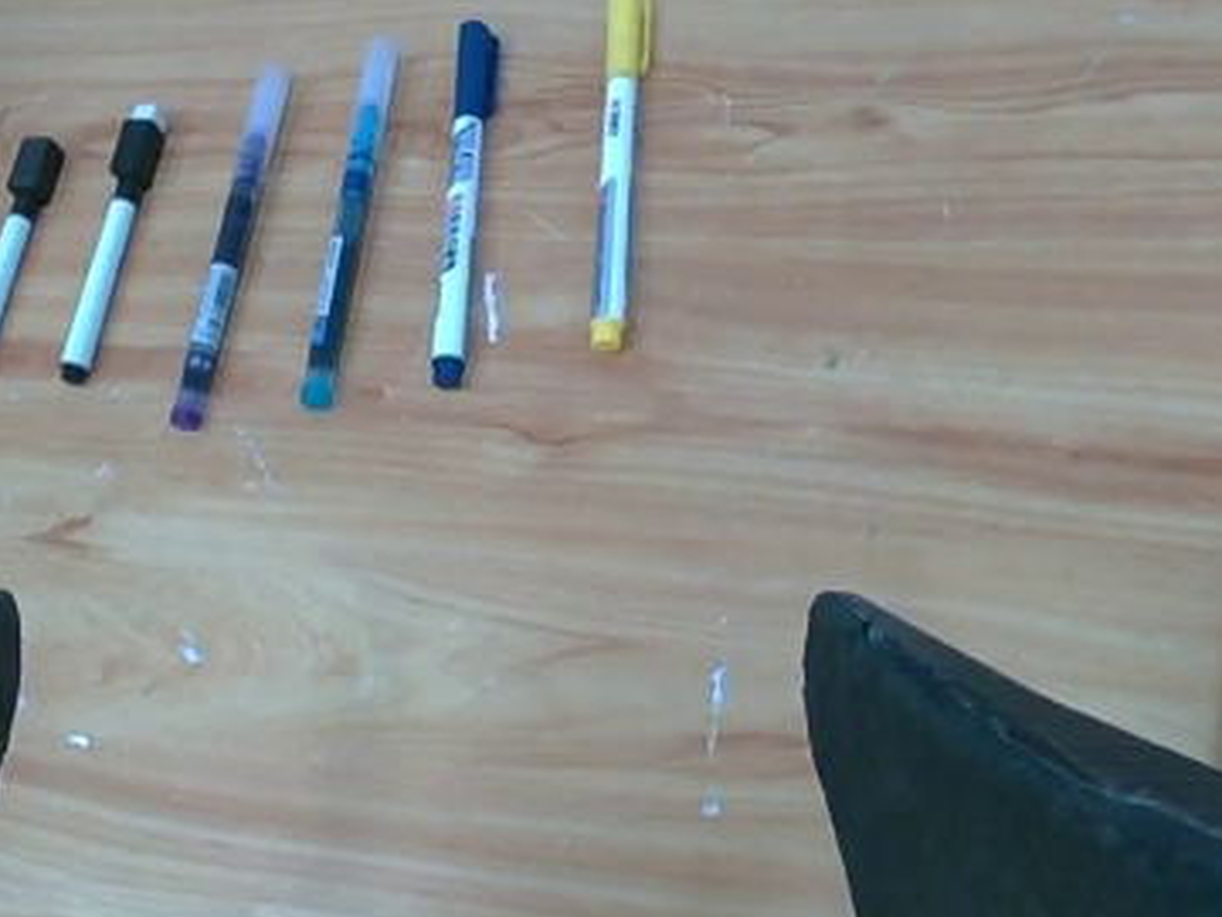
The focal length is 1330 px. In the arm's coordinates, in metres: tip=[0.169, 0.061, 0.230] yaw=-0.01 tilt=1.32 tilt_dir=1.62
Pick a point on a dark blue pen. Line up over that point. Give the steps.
Dark blue pen: at (378, 76)
Going straight down, the gripper lands at: (599, 879)
Offset right in the image ≈ -0.061 m
Offset up in the image ≈ 0.272 m
Image right, in the arm's axes = (cos(yaw), sin(yaw)) = (cos(-0.01), sin(-0.01)) = (1.000, -0.010)
Image up, in the arm's axes = (-sin(yaw), cos(yaw)) = (0.010, 1.000)
Move = offset right × image right + offset up × image up = -0.061 × (1.000, -0.010) + 0.272 × (0.010, 1.000) = (-0.058, 0.273) m
Target = tip + move = (0.169, 0.061) + (-0.058, 0.273) = (0.111, 0.334) m
Length of the move = √((-0.058)² + 0.273²) = 0.279 m
Lined up to begin with (within 0.02 m)? 0.279 ≥ 0.02, so no
